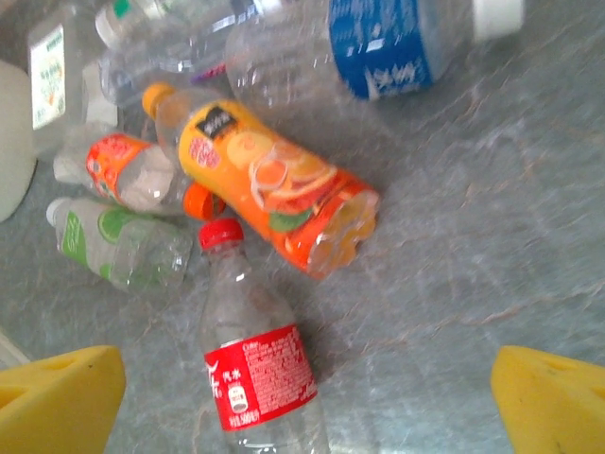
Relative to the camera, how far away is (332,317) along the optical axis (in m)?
0.247

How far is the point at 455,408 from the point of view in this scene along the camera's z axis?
0.206 metres

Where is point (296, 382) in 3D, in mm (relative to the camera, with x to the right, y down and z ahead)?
(-6, 93, 215)

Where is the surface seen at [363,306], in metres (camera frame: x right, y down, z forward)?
(0.037, 0.053, 0.237)

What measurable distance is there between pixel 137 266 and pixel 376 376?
0.611 ft

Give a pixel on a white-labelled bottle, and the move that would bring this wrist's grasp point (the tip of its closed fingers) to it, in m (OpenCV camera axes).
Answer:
(47,61), offset (-0.253, -0.194, 0.265)

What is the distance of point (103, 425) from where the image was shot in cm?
8.6

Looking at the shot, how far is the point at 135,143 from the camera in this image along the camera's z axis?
30.1 cm

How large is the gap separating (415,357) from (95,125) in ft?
1.025

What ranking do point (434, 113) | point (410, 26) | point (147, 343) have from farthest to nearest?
1. point (147, 343)
2. point (434, 113)
3. point (410, 26)

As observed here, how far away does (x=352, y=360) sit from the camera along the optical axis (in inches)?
9.37

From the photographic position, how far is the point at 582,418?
6.5cm

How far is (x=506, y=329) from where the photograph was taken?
196mm

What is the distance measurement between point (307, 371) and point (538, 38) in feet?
0.749

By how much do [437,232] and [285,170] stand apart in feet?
0.315

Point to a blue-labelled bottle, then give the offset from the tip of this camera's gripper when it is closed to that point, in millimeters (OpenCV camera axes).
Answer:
(378,43), offset (35, -124, 87)

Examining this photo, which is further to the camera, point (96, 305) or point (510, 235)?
point (96, 305)

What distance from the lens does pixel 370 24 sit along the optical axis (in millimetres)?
179

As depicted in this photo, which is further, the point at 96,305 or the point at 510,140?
the point at 96,305
